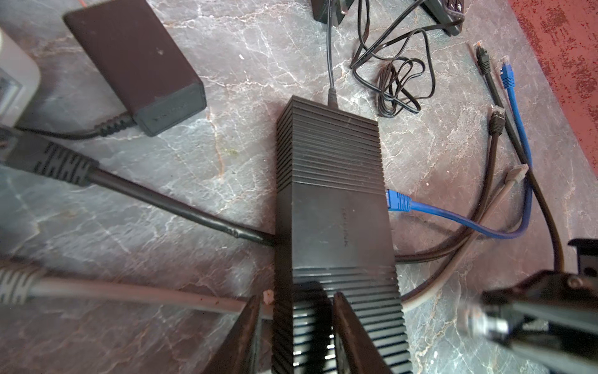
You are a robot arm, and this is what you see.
<question>left/right + up/down from the tool axis to the black adapter at (117,29)
Measure in cm. Answer in a sentence.</question>
<answer>Lining the jaws up with the black adapter at (117,29) requires a translation of 7.9 centimeters left and 10.4 centimeters up.</answer>
